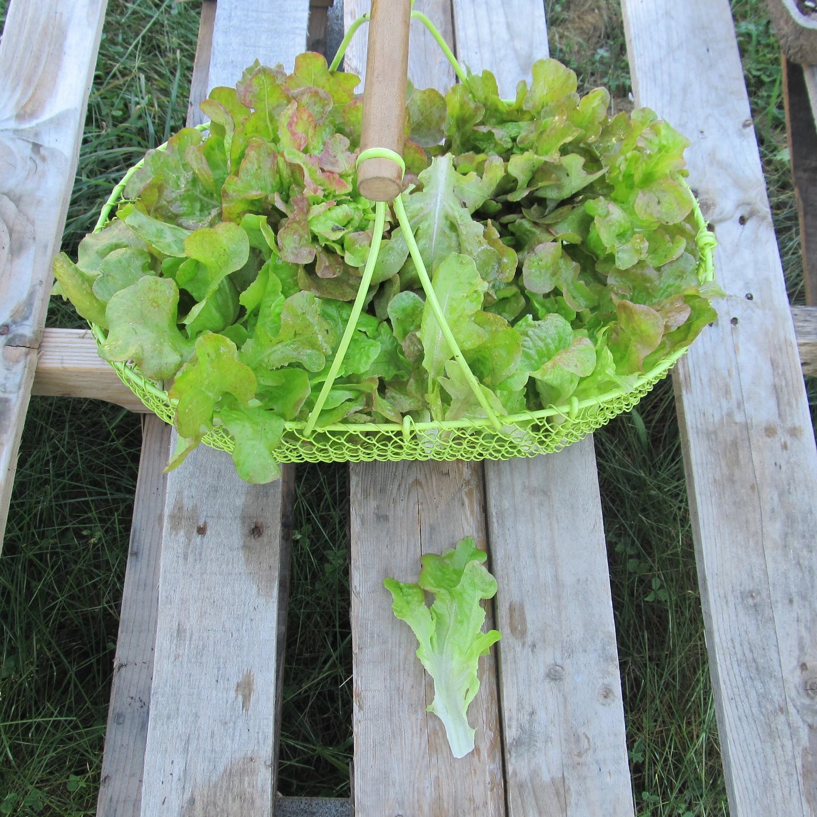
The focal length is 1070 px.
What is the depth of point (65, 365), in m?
0.76
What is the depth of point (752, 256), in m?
0.81
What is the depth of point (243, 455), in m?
0.62
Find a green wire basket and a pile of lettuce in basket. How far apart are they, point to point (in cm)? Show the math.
Green wire basket: pixel (424, 433), depth ≈ 65.7 cm
Pile of lettuce in basket: pixel (403, 284), depth ≈ 68.7 cm
Gap in the image plane ≈ 9.6 cm
Depth gap = 68.7 - 65.7 = 3.0 cm
Distance = sqrt(gap in the image plane^2 + depth gap^2) = sqrt(9.6^2 + 3.0^2) = 10.1 cm
